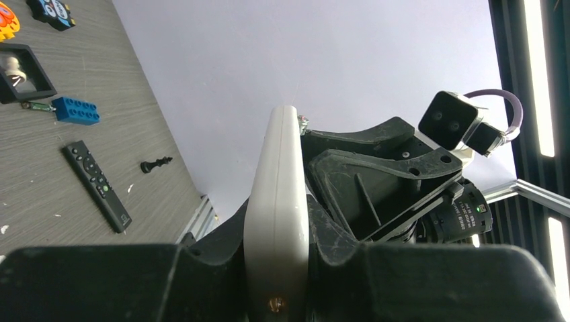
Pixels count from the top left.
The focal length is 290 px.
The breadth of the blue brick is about 3.6 centimetres.
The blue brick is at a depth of 42.9 centimetres.
